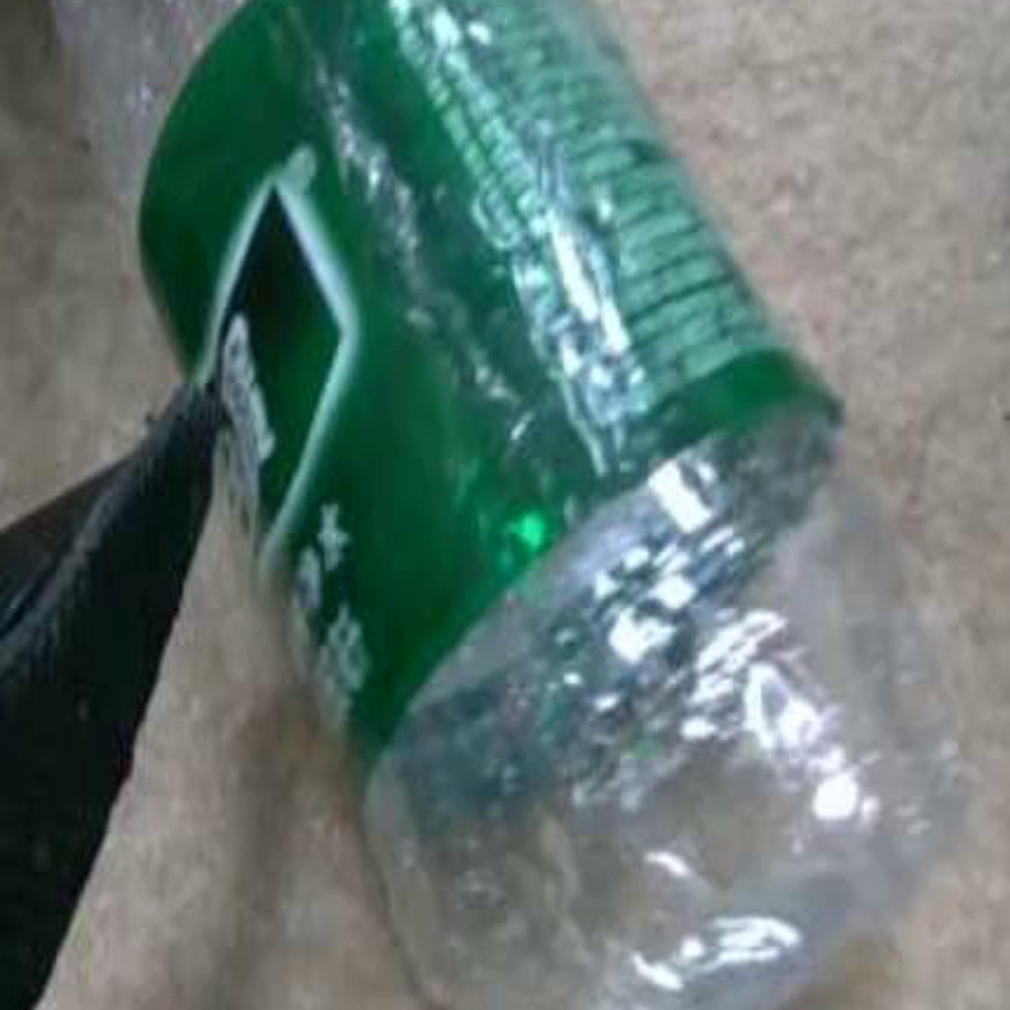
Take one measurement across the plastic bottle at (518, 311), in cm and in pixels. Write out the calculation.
Real size ≈ 5.6 cm
Opposite edges: (232, 421), (717, 235)
Size in the image = √((717 - 232)² + (421 - 235)²) = 519 px
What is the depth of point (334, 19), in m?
0.125
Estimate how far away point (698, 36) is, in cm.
20.2
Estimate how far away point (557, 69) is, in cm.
12.8
